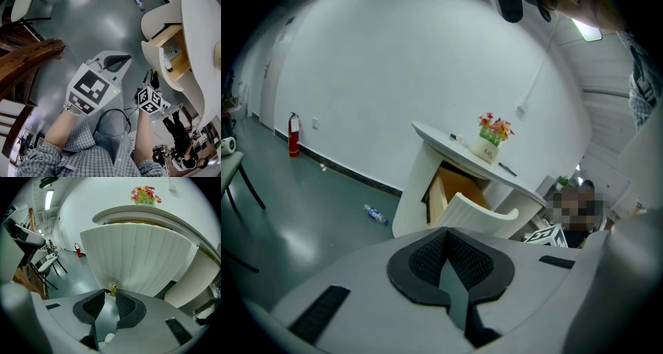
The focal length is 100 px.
distance from camera to point (487,125)? In millimetres, please. Just the number.

394

Give me the depth of the flower pot at pixel (492,137). In millimetres, please. Just the number.

394

Depth estimate for point (459,135), please. In millimetres, please. Just the number.

599

Could you estimate how far point (480,83) is from the camera? In millimetres, please. Just the number.

618

Distance between point (480,83) and the flower pot at pixel (492,137) please
In millimetres, please. Just the number.

603

